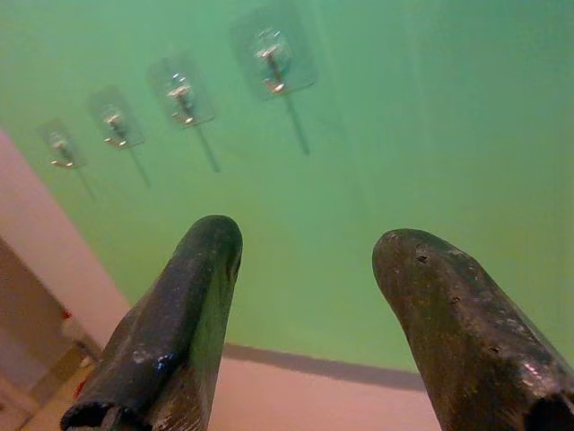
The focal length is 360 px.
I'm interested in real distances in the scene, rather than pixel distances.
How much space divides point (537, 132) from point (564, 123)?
13 millimetres

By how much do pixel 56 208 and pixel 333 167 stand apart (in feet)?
1.576

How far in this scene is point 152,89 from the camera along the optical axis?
0.334 metres

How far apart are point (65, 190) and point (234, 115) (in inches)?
13.39

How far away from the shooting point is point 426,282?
0.075 meters

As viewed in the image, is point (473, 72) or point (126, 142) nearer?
point (473, 72)

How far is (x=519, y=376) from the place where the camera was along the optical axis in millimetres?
55

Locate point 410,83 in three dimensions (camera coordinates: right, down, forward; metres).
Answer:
(0.078, -0.081, 0.228)

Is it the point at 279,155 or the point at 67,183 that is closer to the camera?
the point at 279,155

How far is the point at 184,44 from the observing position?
0.962 feet

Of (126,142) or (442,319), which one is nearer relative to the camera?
(442,319)

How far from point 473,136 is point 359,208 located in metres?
0.100

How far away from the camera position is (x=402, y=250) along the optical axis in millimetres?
87

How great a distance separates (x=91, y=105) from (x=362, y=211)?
0.304 meters

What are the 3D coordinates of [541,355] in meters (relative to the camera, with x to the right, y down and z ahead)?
(0.040, 0.022, 0.056)

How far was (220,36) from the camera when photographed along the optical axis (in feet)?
0.900

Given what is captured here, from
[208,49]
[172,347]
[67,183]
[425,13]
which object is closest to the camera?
[172,347]

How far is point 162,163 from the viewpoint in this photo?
380 millimetres

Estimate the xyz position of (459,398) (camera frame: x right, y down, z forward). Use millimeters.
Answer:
(31, 34, 65)

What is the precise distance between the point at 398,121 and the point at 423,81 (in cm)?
3.0

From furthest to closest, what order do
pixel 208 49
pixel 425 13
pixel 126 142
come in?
pixel 126 142 → pixel 208 49 → pixel 425 13

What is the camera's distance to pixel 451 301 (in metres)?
0.067

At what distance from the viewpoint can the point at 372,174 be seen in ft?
0.898
